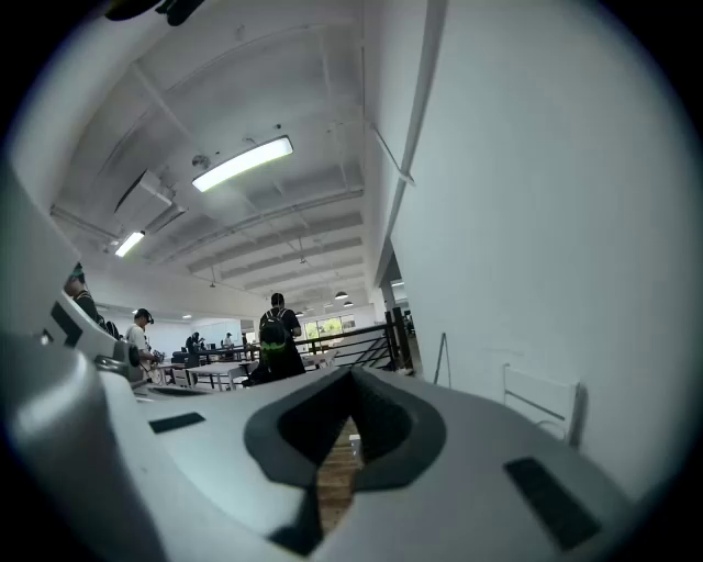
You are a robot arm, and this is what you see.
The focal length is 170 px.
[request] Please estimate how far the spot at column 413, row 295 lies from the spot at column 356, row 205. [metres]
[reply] approx. 2.583 metres
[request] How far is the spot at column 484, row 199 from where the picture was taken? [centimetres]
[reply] approx. 49.6 centimetres
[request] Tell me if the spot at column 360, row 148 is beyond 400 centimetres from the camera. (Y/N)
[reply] N
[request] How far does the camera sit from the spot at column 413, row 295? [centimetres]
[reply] approx. 161.3 centimetres
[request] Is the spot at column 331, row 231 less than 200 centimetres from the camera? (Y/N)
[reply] N
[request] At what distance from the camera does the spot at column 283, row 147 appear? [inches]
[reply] approx. 48.6 inches
